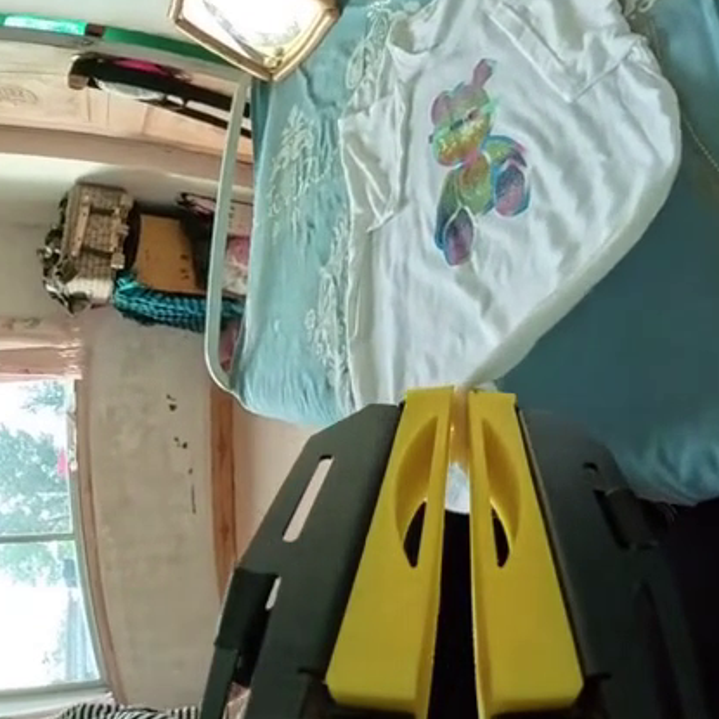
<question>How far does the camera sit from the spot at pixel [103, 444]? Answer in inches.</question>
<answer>About 128.5 inches</answer>
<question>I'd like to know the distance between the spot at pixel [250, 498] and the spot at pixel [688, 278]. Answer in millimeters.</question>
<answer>About 3428 millimeters</answer>
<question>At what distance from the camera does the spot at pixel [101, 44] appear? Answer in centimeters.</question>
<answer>About 126.7 centimeters</answer>
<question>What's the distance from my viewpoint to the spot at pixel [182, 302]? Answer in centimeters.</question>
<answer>About 294.8 centimeters</answer>
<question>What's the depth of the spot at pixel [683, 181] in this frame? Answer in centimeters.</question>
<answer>About 34.8 centimeters</answer>
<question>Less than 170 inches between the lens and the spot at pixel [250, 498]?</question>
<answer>Yes</answer>
